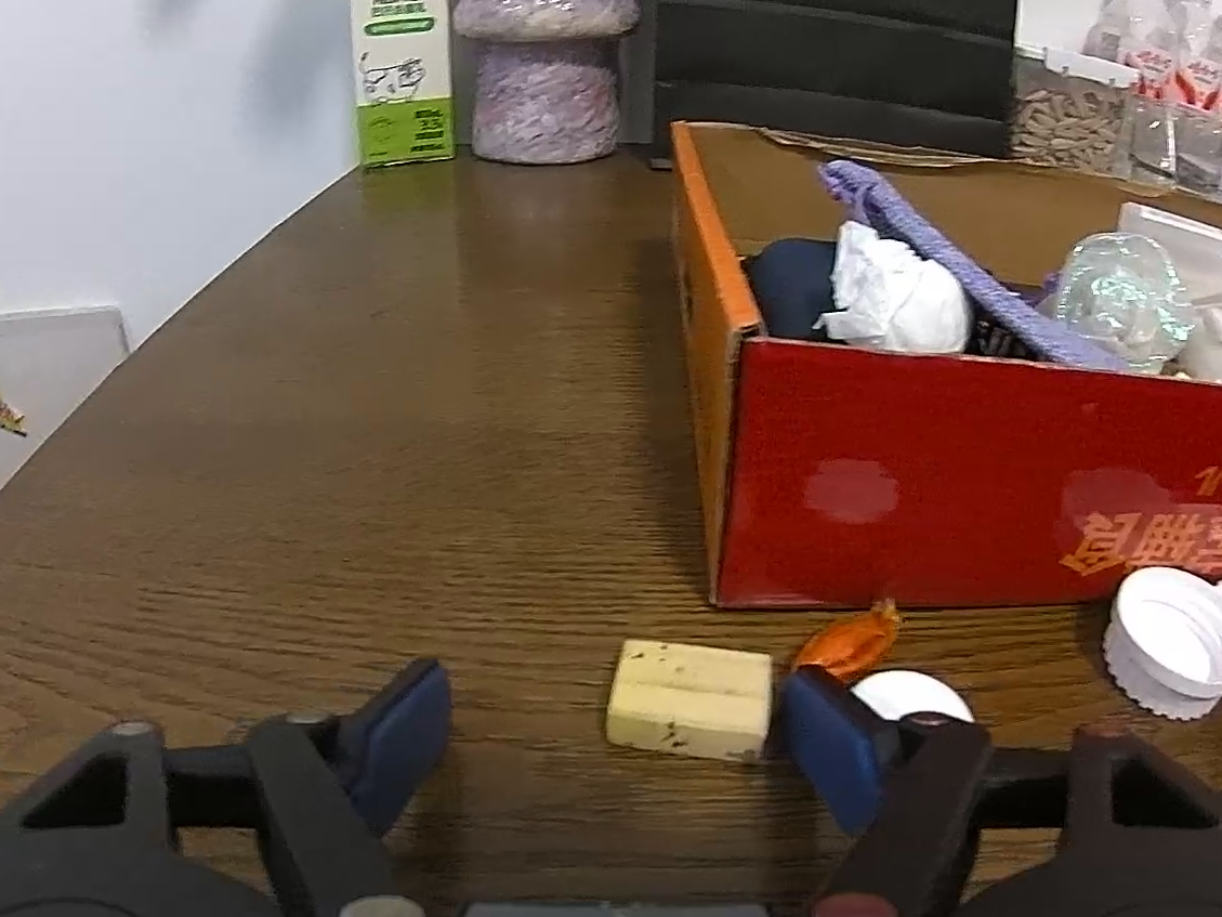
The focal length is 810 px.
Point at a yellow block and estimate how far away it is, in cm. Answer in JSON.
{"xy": [679, 697], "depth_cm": 15.7}
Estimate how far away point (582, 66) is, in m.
0.520
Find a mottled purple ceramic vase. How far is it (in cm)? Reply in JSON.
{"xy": [547, 3], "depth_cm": 47.3}
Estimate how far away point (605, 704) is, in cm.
17.1
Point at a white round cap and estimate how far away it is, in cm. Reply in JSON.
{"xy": [907, 693], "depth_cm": 15.9}
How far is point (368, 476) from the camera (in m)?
0.239
